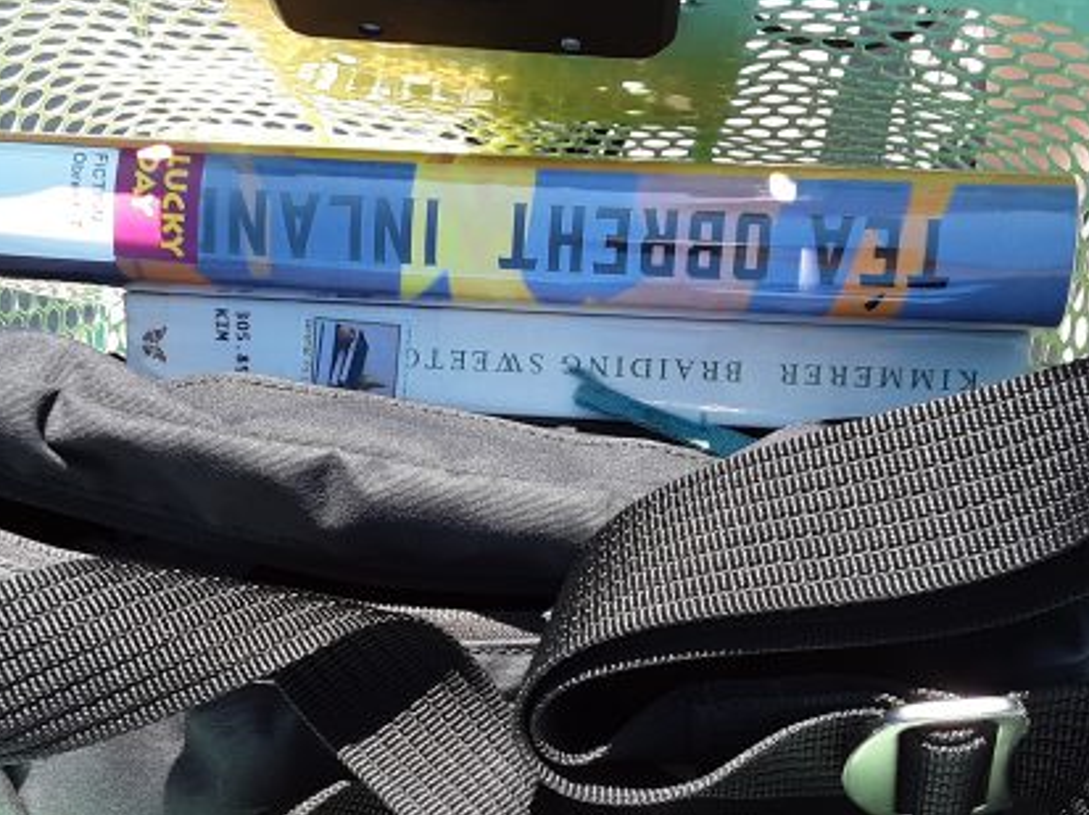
length of the plastic strap buckle at pixel (x=940, y=713) ... 3.5 centimetres
